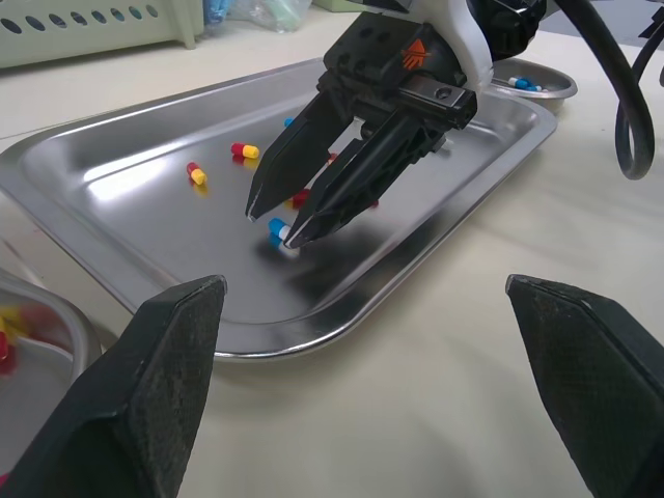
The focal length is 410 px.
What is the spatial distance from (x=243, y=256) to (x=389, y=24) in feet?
0.376

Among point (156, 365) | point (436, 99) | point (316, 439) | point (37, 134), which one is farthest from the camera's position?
point (37, 134)

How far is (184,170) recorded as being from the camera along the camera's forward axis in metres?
0.244

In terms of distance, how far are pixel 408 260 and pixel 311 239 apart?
4.0cm

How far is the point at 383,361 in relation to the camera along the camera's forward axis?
145 millimetres

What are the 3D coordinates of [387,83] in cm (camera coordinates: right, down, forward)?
(2.0, -6.3, 15.7)

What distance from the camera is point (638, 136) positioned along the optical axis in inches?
5.96

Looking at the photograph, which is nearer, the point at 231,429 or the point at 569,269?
the point at 231,429

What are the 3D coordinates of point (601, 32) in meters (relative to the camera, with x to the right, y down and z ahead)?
(0.084, -0.068, 0.129)

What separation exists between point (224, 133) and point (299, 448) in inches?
9.12

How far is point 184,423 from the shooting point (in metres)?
0.075

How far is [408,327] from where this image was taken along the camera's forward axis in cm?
15.8

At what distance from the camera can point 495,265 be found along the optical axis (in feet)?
0.623

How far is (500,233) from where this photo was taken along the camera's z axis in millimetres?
209

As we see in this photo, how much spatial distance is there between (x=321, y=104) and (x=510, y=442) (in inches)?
6.19

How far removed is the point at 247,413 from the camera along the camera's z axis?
126mm

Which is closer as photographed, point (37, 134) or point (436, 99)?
point (436, 99)

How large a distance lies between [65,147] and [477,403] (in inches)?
9.61

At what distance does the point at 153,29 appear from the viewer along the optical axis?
17.22 inches

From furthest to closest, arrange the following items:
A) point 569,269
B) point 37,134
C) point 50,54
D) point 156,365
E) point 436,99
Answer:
point 50,54 → point 37,134 → point 569,269 → point 436,99 → point 156,365

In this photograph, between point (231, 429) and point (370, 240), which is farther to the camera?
point (370, 240)

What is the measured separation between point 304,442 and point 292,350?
28mm

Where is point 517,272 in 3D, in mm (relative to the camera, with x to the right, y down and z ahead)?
(83, 11, 187)
